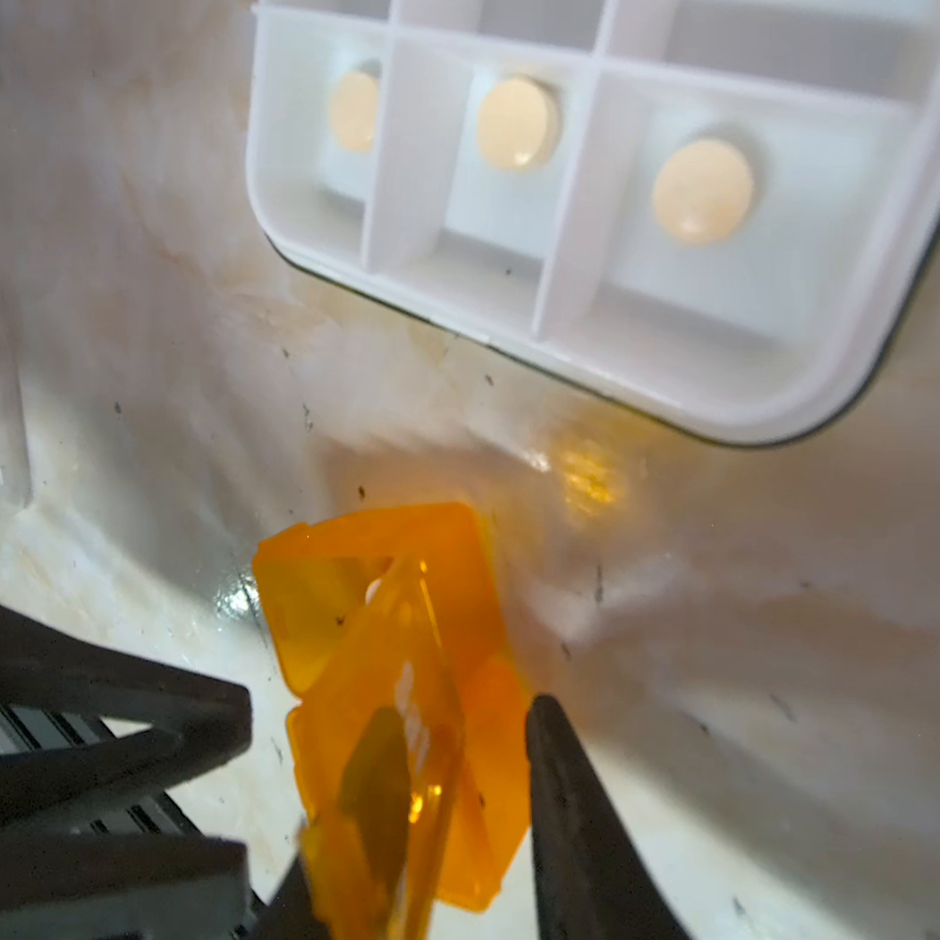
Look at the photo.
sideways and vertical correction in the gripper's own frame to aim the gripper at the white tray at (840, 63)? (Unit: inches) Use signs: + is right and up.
+1.6, +3.5
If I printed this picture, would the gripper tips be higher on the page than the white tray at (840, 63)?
no
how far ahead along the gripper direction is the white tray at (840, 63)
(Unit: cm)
1.2
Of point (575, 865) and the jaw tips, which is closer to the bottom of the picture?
point (575, 865)
